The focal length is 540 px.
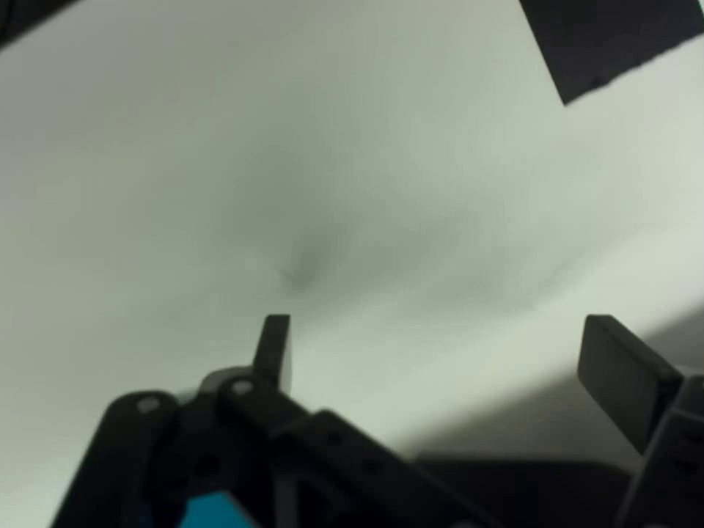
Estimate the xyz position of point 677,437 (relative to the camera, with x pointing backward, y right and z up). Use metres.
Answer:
(-0.094, 0.055, -0.029)

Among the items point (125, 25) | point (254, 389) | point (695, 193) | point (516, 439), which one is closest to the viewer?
point (254, 389)

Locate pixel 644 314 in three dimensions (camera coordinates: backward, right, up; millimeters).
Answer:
(-203, 108, -19)

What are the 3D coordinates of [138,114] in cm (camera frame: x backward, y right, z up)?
(-17.3, -7.0, 4.9)

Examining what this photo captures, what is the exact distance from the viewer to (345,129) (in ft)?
0.586

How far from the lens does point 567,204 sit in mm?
190

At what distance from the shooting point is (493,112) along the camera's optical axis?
0.180 meters

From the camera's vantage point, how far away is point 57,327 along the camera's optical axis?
190 mm

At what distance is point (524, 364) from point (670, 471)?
0.122 metres

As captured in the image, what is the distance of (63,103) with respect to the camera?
171 mm

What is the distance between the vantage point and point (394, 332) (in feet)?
0.653

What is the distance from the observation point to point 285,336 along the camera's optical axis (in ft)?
0.462

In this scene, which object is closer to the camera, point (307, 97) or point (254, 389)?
point (254, 389)

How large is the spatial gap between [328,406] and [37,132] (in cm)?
14.0

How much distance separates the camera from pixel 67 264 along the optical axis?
0.604ft

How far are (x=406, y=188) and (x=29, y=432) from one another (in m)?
0.167

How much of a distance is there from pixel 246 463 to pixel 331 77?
12.0 centimetres

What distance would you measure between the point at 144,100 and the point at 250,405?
11.4 cm

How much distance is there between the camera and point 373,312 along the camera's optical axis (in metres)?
0.196

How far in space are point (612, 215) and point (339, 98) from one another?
0.104 meters

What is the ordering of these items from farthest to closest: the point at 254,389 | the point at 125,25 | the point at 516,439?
the point at 516,439 > the point at 125,25 > the point at 254,389

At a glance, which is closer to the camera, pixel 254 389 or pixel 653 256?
pixel 254 389
